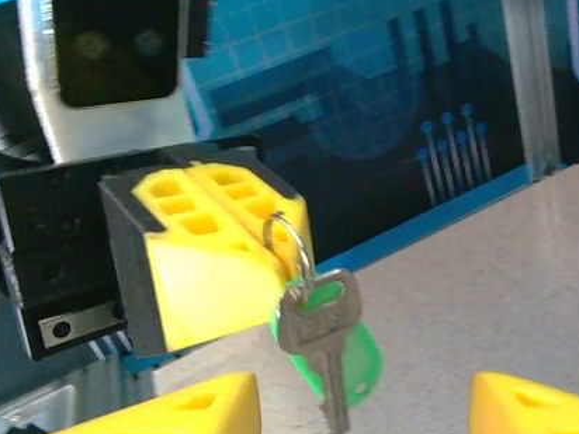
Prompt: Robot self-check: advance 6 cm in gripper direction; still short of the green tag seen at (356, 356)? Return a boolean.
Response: false

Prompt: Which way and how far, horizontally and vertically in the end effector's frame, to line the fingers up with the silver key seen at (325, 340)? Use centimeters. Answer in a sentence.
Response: The gripper should go 0.9 cm left and 2.1 cm down.

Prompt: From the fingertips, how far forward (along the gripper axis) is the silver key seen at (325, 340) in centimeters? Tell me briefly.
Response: 4.0 cm or so.

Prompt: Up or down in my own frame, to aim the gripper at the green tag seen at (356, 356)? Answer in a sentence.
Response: In the gripper's frame, the vertical direction toward the green tag seen at (356, 356) is down.

